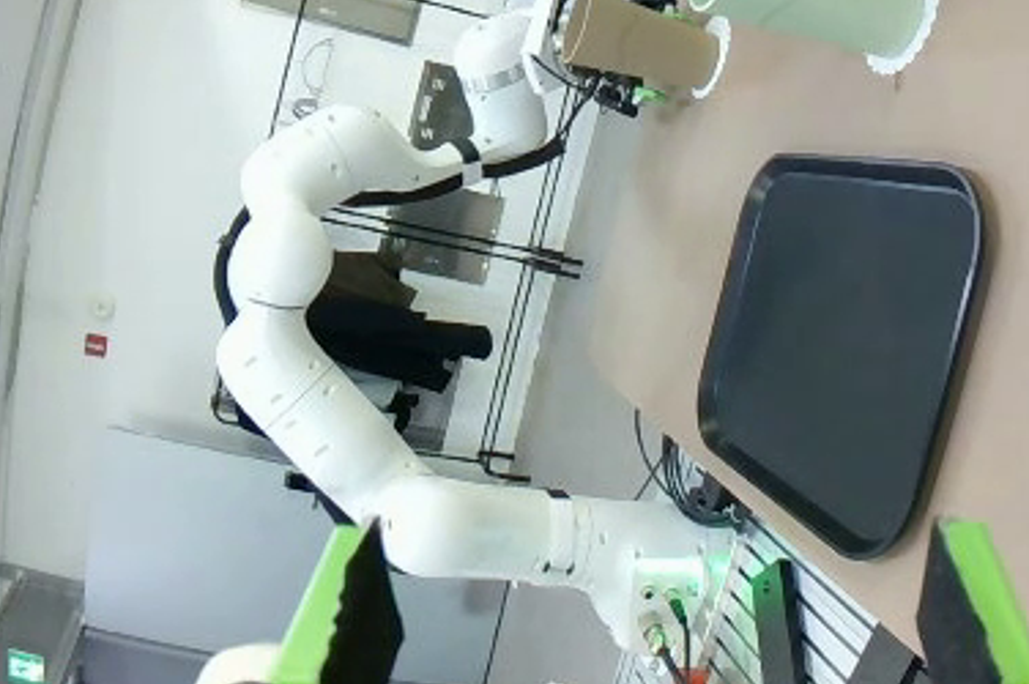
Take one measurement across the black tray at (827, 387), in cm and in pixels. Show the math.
Actual span ≈ 26.3 cm
Edges: (796, 514), (881, 164)
Span in pixels = sqrt((881 - 796)^2 + (514 - 164)^2) = 360 px
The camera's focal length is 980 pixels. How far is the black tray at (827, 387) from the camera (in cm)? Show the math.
Depth = focal length * actual span / span in pixels = 980 * 26.3 / 360 = 71.6 cm
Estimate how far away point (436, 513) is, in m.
0.98
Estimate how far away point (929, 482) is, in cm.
57.5
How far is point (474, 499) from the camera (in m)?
1.03
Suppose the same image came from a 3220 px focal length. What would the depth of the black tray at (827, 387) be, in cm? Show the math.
Depth = focal length * actual span / span in pixels = 3220 * 26.3 / 360 = 235.2 cm
